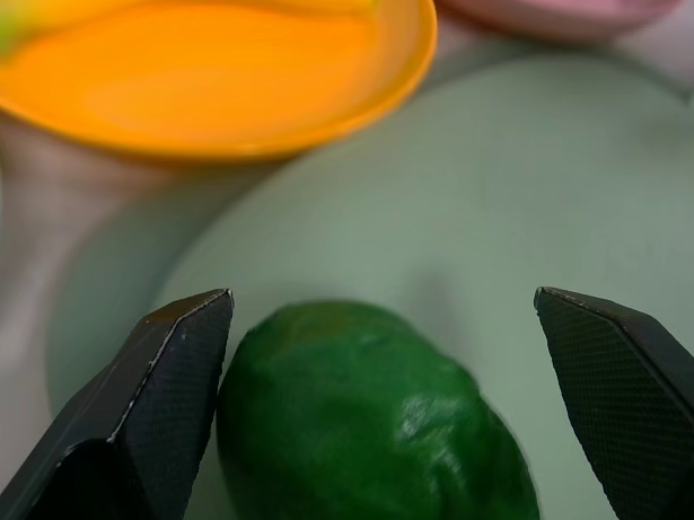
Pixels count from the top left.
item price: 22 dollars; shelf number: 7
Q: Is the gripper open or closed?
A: The gripper is open.
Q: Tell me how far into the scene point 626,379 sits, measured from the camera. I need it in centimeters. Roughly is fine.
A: 7
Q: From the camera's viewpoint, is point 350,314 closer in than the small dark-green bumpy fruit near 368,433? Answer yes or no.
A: no
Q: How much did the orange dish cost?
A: Can't tell from the photo.
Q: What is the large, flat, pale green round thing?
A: A plate.
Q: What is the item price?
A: The item price is 22 dollars.
